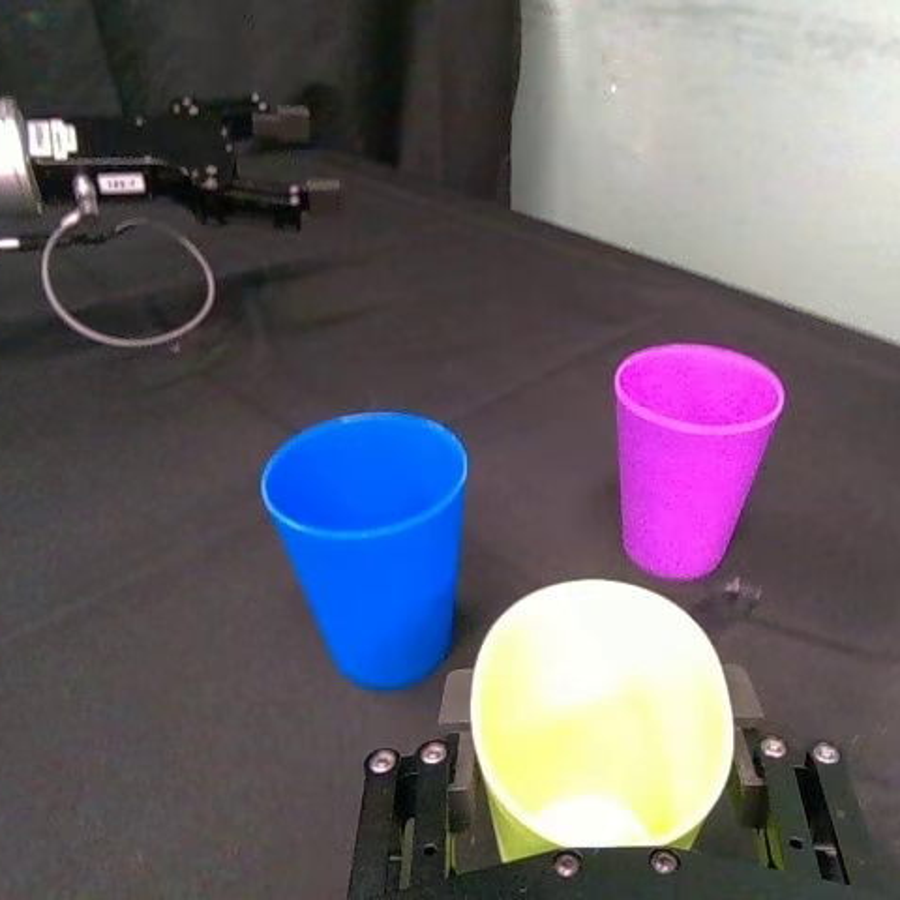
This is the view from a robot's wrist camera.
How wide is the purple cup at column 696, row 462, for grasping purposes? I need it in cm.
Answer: 5.4 centimetres
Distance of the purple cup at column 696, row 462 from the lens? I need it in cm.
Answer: 26.5 centimetres
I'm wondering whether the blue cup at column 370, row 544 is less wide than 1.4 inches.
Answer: no
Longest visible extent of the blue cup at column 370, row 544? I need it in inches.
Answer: 3.7 inches
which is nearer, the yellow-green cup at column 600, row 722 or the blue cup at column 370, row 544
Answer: the yellow-green cup
